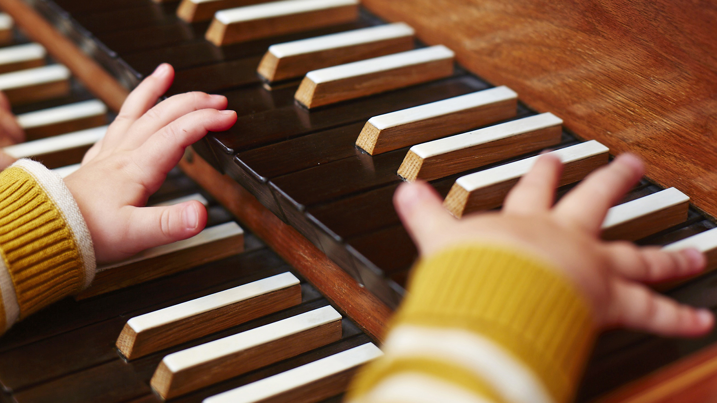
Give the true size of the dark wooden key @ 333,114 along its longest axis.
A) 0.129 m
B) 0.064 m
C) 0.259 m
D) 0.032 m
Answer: A) 0.129 m
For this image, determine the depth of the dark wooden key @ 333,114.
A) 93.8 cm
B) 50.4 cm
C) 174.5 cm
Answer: B) 50.4 cm
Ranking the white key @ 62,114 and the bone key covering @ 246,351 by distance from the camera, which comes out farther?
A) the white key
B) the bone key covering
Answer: A) the white key
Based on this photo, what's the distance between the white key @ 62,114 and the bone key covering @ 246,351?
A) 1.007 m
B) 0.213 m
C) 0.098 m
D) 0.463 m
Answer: B) 0.213 m
